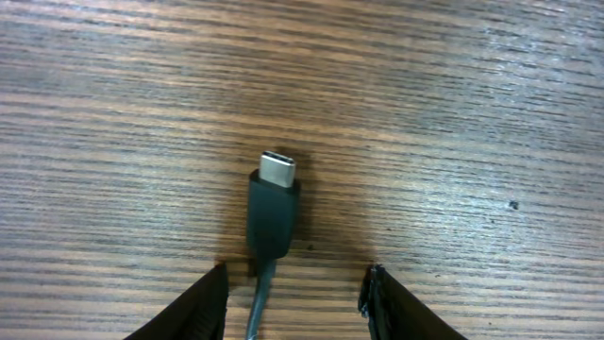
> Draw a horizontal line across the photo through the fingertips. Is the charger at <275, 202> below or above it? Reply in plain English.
The charger at <275, 202> appears above the fingertips in the photo.
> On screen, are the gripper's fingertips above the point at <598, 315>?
Yes.
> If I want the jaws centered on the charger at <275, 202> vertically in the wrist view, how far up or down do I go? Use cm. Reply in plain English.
3.3 cm up in the tool frame.
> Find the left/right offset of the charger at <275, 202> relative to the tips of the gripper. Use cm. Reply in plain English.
Close to 0.6 cm to the left.
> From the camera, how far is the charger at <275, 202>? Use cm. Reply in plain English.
Around 7.5 cm.
